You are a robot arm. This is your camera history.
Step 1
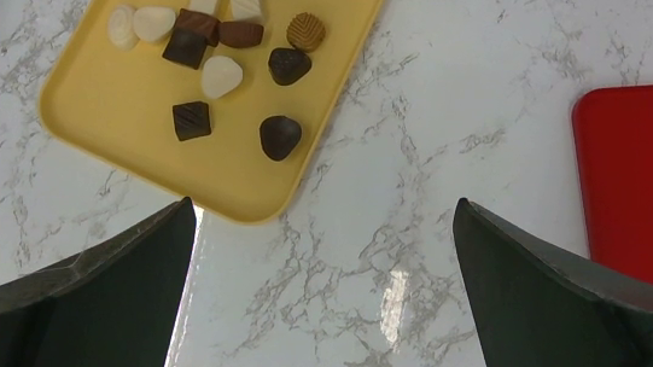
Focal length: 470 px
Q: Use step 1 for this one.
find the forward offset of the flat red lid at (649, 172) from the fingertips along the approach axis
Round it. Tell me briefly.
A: Estimated 5 in.
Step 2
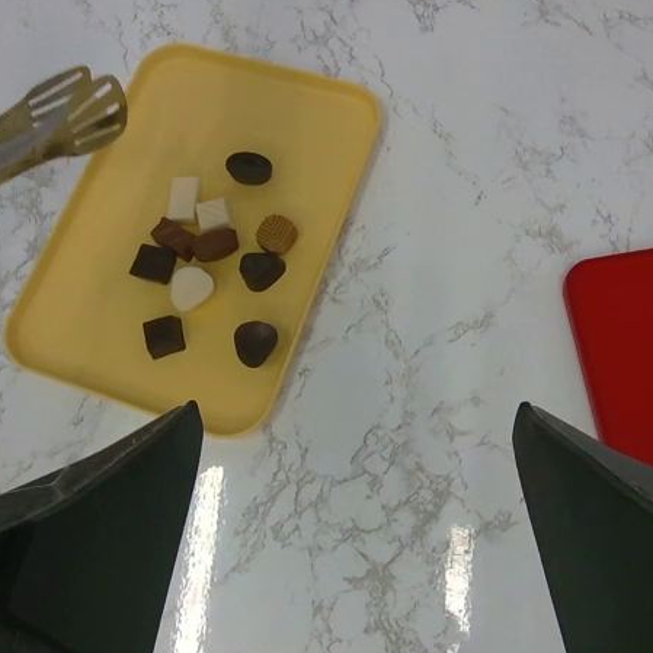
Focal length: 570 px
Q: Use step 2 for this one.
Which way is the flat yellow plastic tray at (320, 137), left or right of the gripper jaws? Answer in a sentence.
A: The answer is left.
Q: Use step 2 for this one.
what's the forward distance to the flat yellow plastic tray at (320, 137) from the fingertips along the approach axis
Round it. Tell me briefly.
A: 14 in forward.
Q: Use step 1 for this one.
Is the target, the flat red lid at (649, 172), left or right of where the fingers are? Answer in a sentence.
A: I'm going with right.
